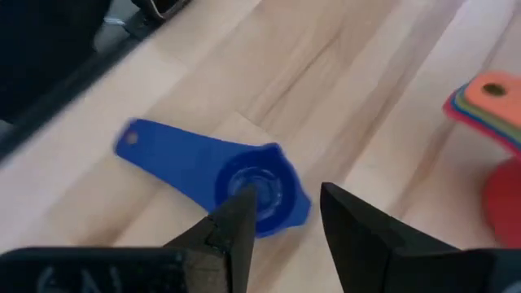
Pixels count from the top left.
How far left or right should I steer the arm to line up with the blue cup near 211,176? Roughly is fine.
From here, 4 centimetres left.
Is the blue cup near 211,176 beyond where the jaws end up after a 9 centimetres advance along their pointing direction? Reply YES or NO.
NO.
